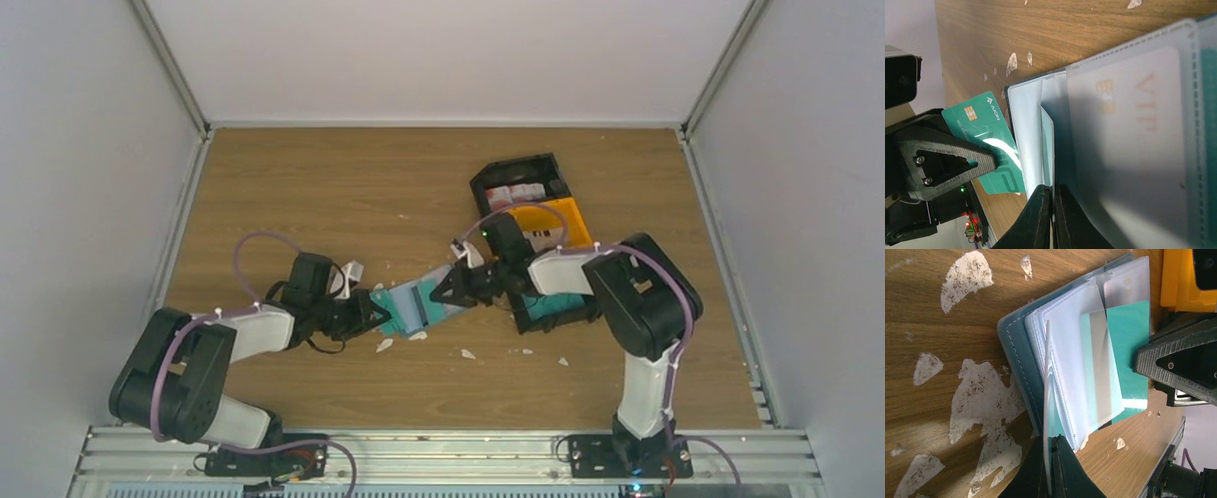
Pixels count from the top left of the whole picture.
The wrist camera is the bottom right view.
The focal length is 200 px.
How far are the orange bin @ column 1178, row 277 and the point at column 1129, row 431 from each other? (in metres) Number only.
0.186

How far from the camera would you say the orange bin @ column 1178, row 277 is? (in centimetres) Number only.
22.7

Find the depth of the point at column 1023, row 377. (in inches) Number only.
3.7

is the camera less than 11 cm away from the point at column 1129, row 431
no

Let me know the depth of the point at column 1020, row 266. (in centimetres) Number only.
9.2

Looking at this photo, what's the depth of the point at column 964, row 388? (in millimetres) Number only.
80

